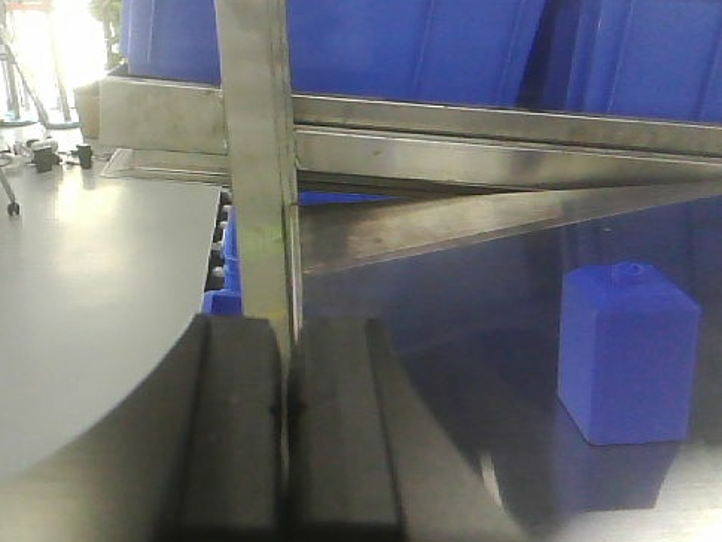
Were the two exactly the same model, which would appear tinier in this gripper's view, the boxy blue plastic block at pixel (646, 43) or the small blue plastic bottle-shaped block at pixel (630, 322)?
1) the boxy blue plastic block
2) the small blue plastic bottle-shaped block
Answer: 1
If a level laser beam moves upward across the image from its bottom, which of the boxy blue plastic block at pixel (646, 43) or the small blue plastic bottle-shaped block at pixel (630, 322) does it cross first?
1) the boxy blue plastic block
2) the small blue plastic bottle-shaped block
Answer: 2
Under the rule 'ignore the small blue plastic bottle-shaped block at pixel (630, 322) unless it is the nearer of it and the boxy blue plastic block at pixel (646, 43) to the lens', is the small blue plastic bottle-shaped block at pixel (630, 322) ignored?
1) no
2) yes
Answer: 1
